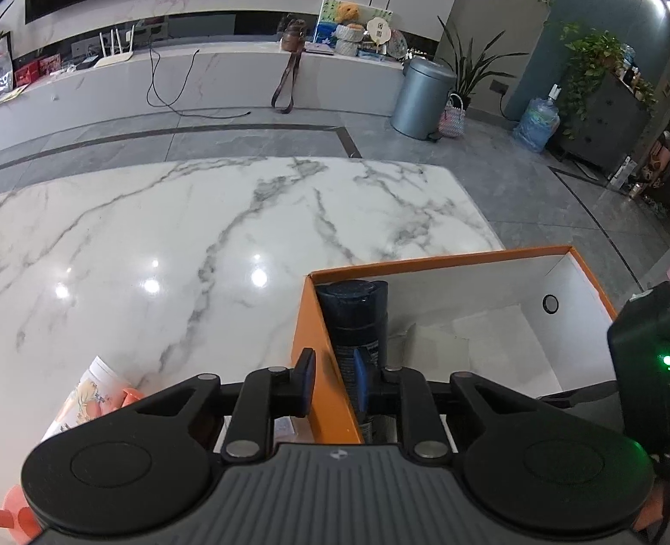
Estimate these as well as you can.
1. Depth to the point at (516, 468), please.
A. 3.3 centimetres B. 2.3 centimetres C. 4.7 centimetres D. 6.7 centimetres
C.
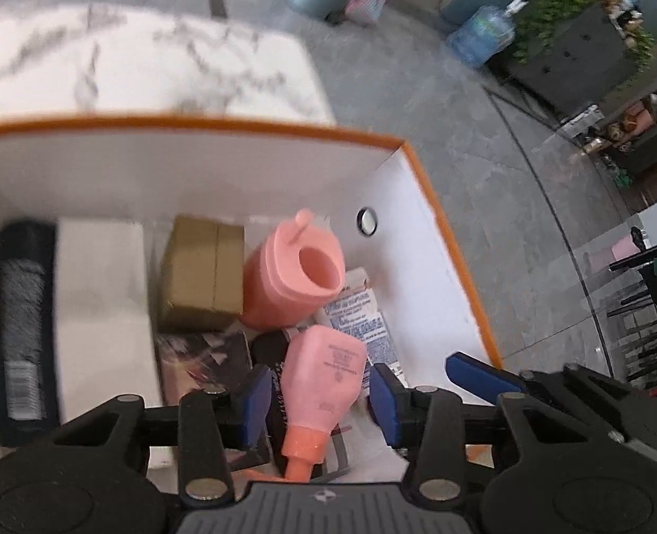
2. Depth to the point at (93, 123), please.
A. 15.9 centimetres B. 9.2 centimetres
A.
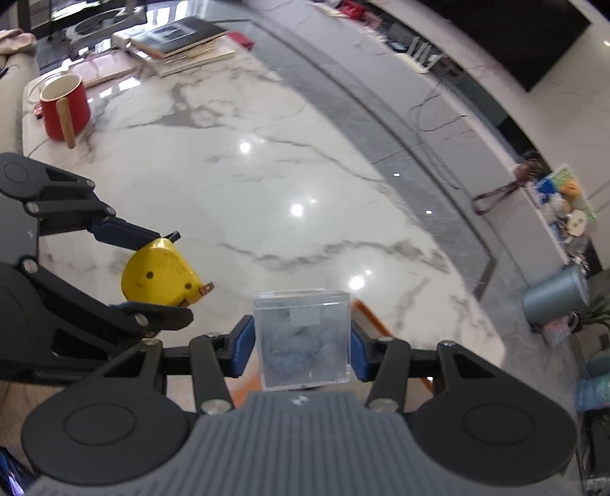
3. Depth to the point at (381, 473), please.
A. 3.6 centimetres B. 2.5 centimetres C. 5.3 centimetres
A.
